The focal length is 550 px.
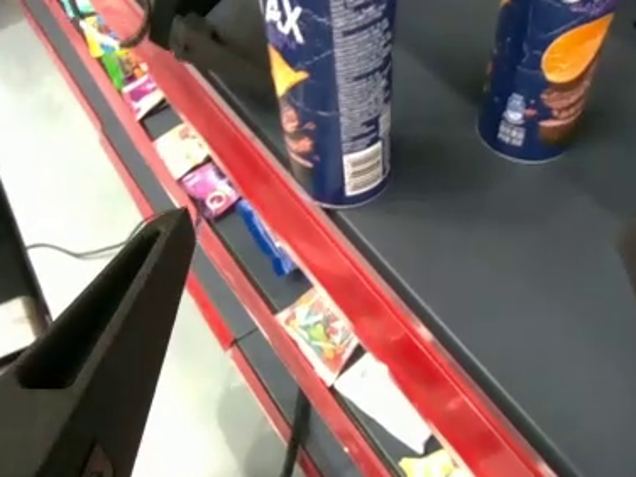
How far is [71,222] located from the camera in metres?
1.548

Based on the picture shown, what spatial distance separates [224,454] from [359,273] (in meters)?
0.964

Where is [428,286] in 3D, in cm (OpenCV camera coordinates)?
(5.7, 2.5, 28.1)

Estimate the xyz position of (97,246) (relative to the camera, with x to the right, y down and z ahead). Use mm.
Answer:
(-570, 21, 1484)

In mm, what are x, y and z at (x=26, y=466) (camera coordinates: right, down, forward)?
(-34, 26, 66)

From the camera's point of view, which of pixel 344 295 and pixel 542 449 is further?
pixel 344 295

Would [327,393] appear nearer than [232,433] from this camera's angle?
Yes

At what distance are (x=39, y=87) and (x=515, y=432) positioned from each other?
206.1 cm

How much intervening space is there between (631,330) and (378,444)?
0.432 meters

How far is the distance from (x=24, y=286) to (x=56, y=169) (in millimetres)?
1329

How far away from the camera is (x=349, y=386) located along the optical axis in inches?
26.37

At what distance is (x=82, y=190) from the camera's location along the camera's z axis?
5.281 ft

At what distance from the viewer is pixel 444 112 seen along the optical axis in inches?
14.46

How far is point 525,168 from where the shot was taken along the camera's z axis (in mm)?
327

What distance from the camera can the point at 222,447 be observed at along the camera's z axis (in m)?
1.145

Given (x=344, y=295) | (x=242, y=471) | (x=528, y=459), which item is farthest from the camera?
(x=242, y=471)

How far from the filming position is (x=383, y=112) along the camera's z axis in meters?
0.278

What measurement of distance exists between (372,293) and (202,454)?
990 mm

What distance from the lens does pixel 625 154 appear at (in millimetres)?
326

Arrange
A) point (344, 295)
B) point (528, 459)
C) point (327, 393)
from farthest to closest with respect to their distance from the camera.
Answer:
1. point (327, 393)
2. point (344, 295)
3. point (528, 459)

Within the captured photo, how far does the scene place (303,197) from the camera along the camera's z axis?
0.334m

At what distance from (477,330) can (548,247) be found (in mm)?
66

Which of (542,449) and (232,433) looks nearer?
(542,449)
